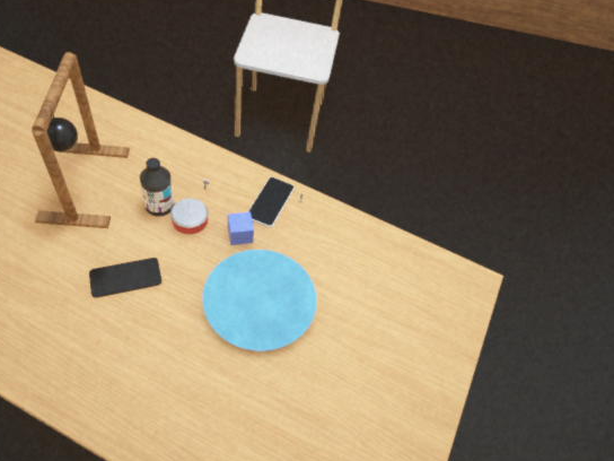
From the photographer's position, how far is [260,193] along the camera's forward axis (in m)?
1.286

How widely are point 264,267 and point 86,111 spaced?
0.545 metres

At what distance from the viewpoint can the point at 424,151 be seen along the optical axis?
2.823 m

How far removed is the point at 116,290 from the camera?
3.550ft

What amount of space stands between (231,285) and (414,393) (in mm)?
441

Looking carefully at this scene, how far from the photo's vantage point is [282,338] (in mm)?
1064

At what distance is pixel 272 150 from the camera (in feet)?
8.805

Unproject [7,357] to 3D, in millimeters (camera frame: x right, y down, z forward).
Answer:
(-574, 243, 979)

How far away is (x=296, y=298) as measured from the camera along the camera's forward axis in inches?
44.45

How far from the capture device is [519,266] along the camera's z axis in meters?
2.455

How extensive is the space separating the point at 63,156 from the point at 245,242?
20.36 inches

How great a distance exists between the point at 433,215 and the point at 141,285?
5.820 feet

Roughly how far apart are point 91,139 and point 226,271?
0.480 meters

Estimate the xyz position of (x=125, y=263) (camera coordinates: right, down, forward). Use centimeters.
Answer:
(-39.4, 7.2, 112.2)

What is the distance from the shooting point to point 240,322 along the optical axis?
1.082m

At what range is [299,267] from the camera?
1.166 metres

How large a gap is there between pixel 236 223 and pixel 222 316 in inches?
8.56

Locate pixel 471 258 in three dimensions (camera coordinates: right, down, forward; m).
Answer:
(0.762, 0.129, 2.445)
